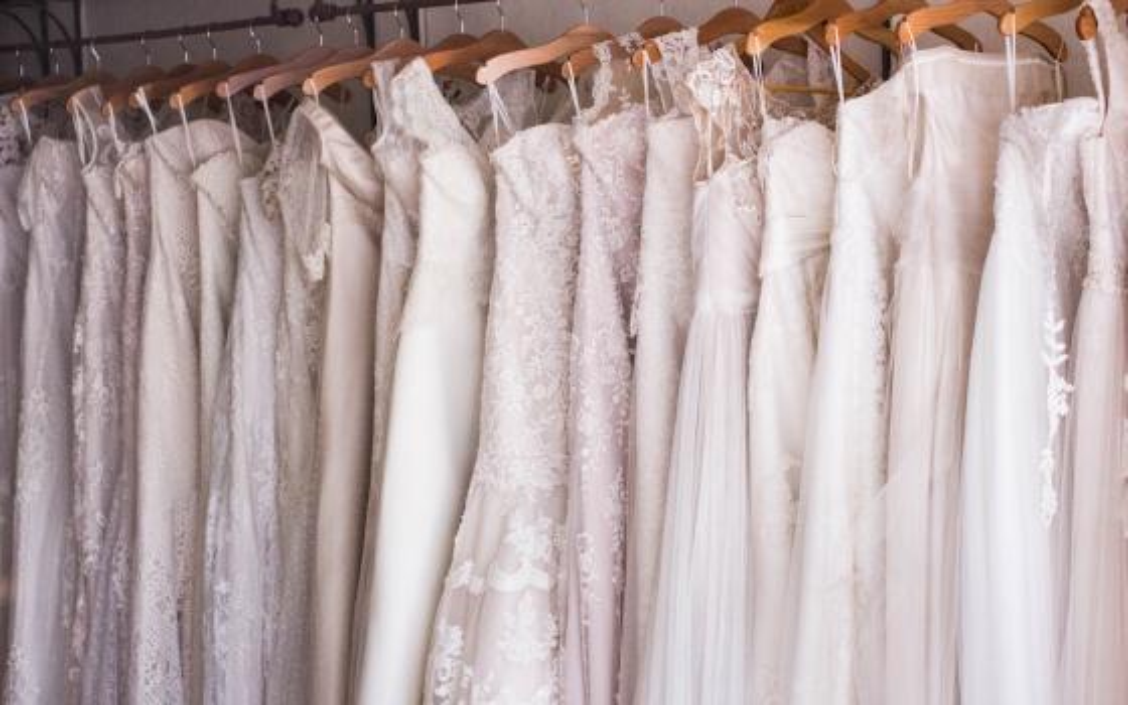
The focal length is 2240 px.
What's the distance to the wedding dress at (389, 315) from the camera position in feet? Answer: 13
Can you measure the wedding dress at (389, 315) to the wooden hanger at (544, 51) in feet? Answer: 2
